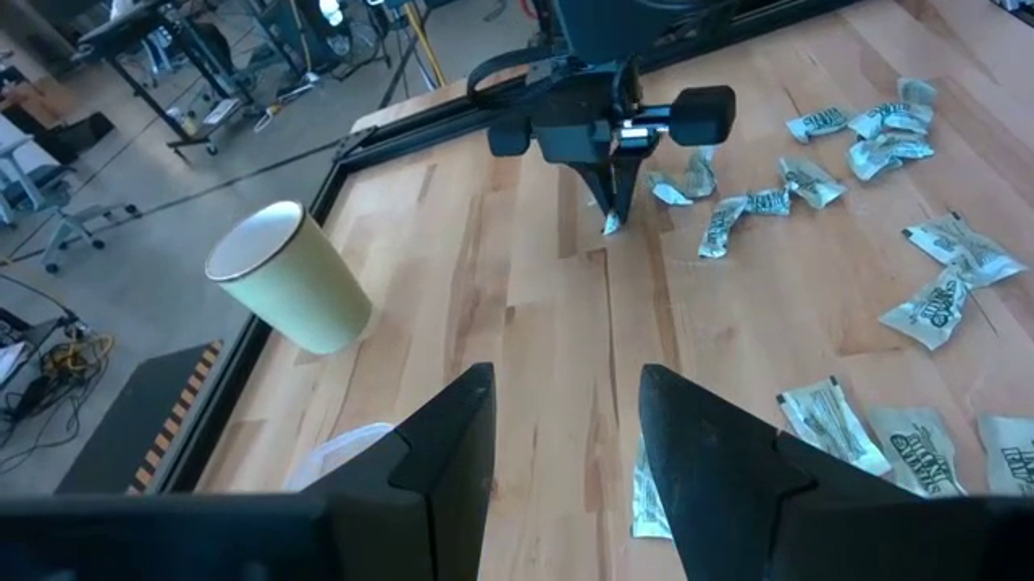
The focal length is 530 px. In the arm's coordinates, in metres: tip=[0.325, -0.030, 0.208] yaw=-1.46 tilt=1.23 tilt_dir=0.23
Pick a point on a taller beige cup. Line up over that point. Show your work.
Taller beige cup: pixel (275, 265)
Spot straight below the gripper: below the image
Error right in the image ≈ -0.246 m
Error up in the image ≈ 0.254 m
Image right, in the arm's axes = (cos(yaw), sin(yaw)) = (cos(-1.46), sin(-1.46)) = (0.111, -0.994)
Image up, in the arm's axes = (-sin(yaw), cos(yaw)) = (0.994, 0.111)
Move = error right × image right + error up × image up = -0.246 × (0.111, -0.994) + 0.254 × (0.994, 0.111) = (0.225, 0.273) m
New position = tip + move = (0.325, -0.030) + (0.225, 0.273) = (0.550, 0.243) m
Distance to move = √(0.225² + 0.273²) = 0.354 m
Already lined up (within 0.02 m)? 0.354 ≥ 0.02, so no
